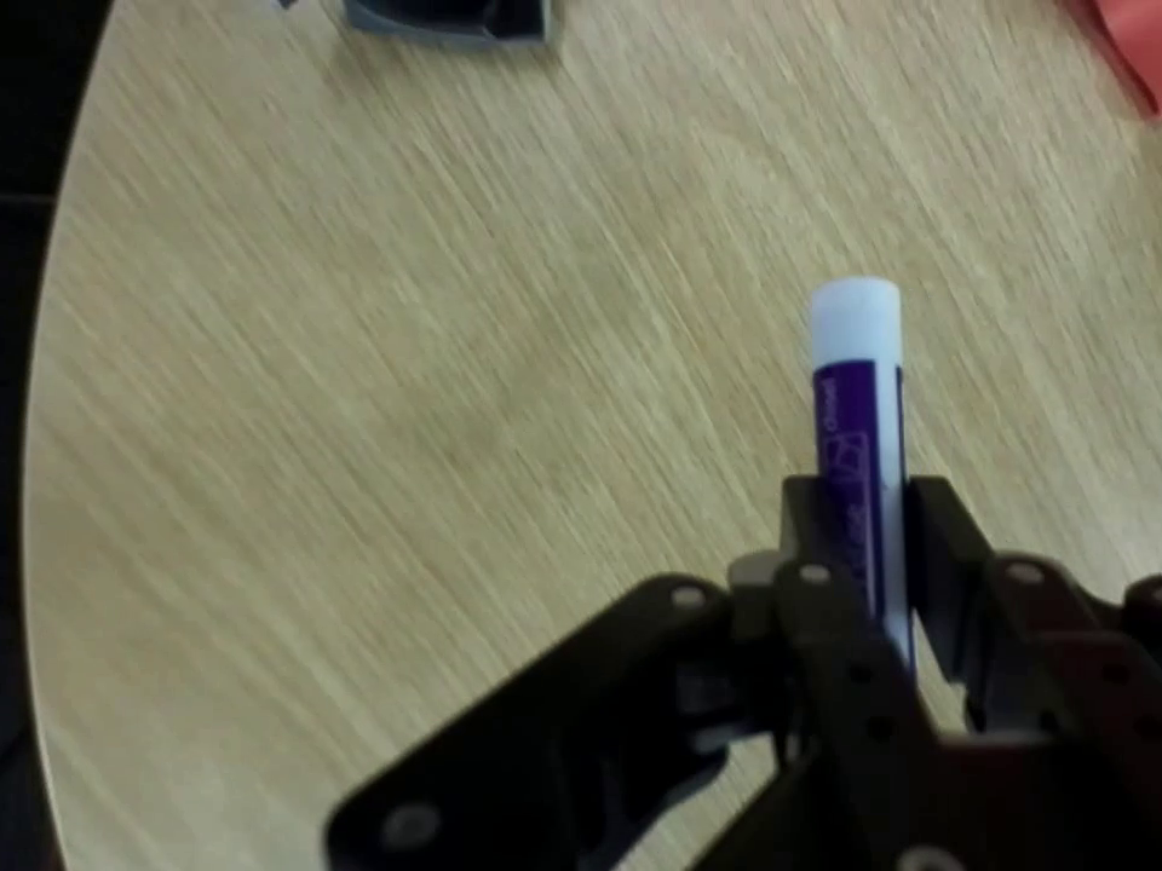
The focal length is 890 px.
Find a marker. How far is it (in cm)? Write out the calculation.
Pixel: (855, 306)
Edges: (820, 474), (904, 471)
Span in the image = sqrt((904 - 820)^2 + (474 - 471)^2) = 84 px
Real span: about 1.5 cm
Depth = focal length * real span / span in the image = 890 * 1.5 / 84 = 15.9 cm
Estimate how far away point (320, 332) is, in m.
0.219
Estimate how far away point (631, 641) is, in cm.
11.0
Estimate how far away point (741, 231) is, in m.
0.223
